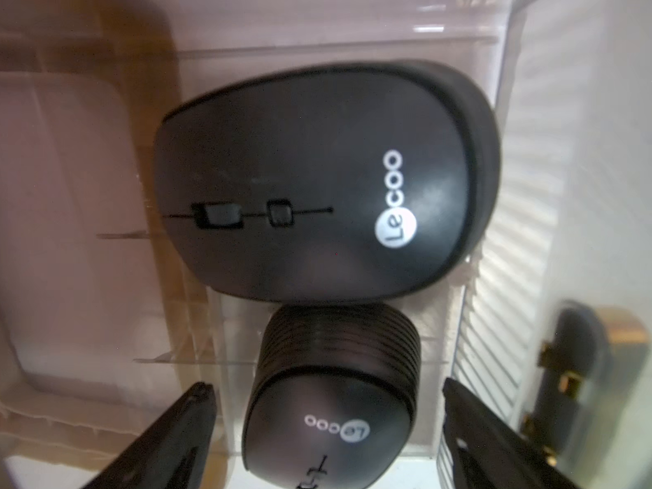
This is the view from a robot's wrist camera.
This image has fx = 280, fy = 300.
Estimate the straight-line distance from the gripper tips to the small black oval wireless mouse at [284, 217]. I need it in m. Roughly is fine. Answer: It's 0.06 meters.
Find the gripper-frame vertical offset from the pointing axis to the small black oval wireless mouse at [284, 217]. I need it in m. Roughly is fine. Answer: It's 0.06 meters up in the gripper's frame.
